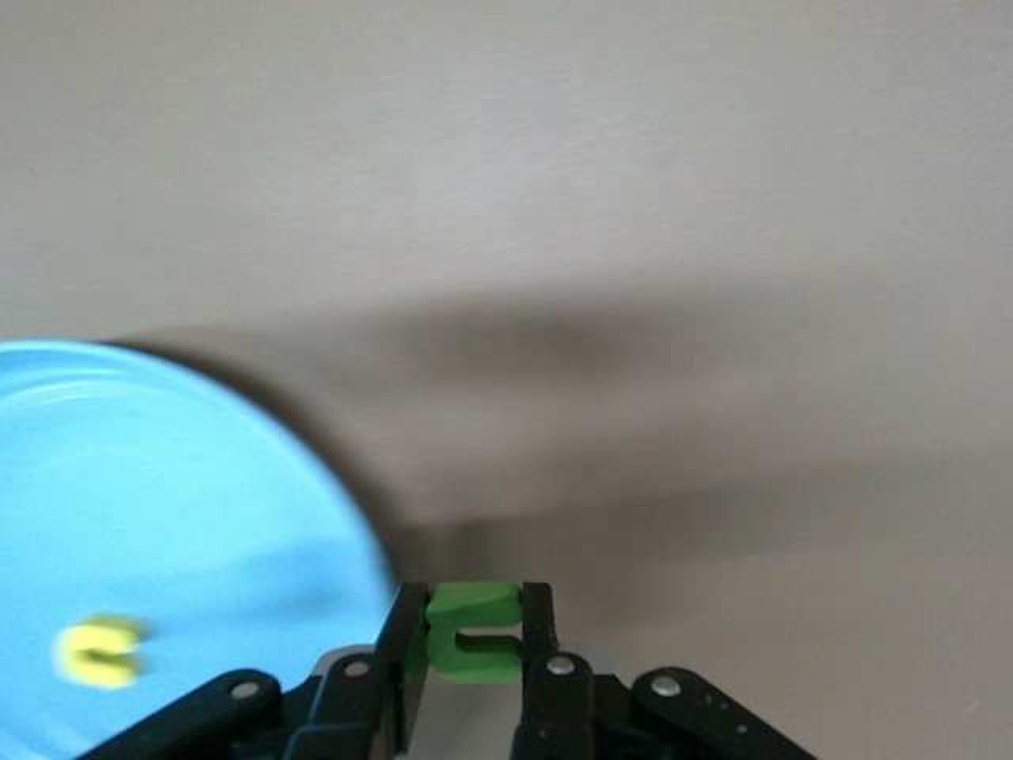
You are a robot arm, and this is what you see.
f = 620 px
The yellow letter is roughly 1.1 inches across.
